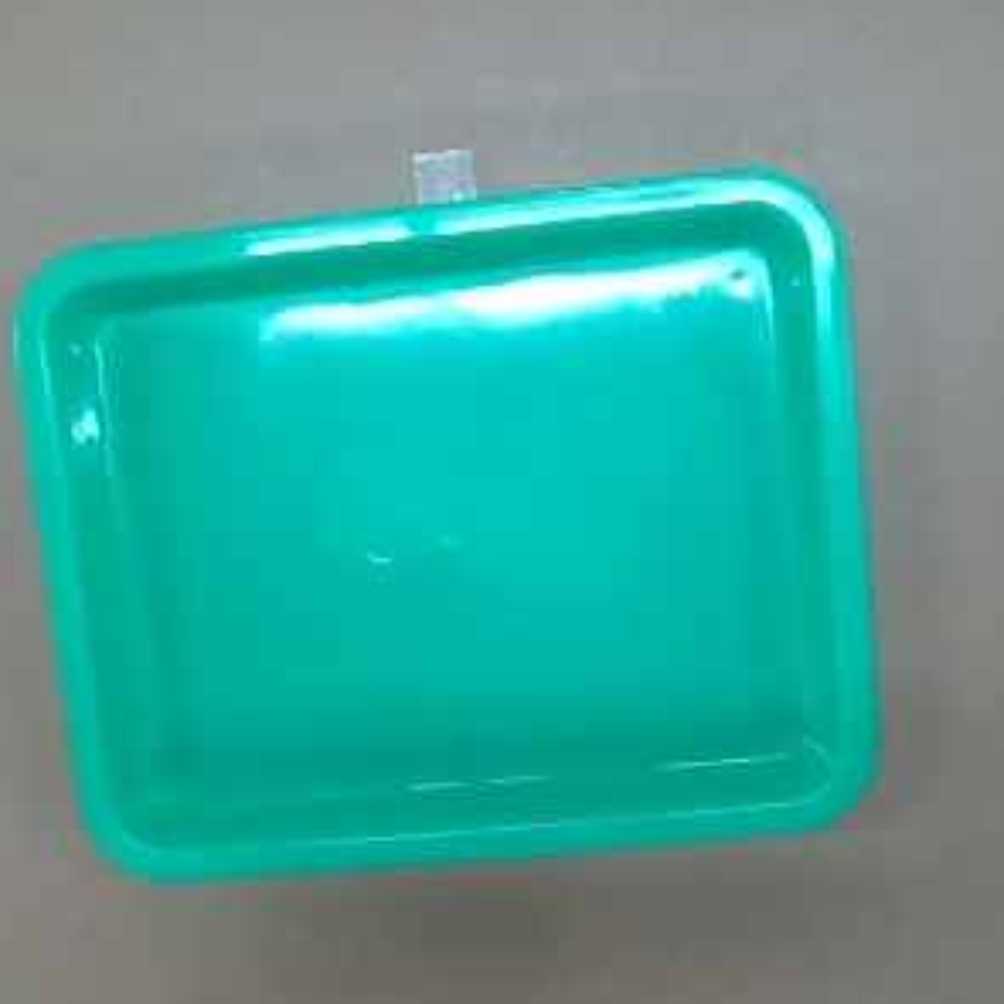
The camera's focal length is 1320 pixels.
Width across the green tray, please. Measure in inches. Answer: 13.0 inches.
What's the camera's distance to the green tray? Measure in inches. Answer: 22.0 inches.
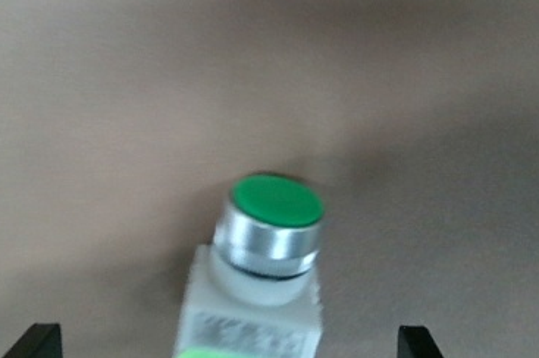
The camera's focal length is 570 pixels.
Width across the green button, please. Measure in inches. Answer: 0.9 inches.
What's the camera's distance to the green button? Measure in inches. Answer: 6.0 inches.
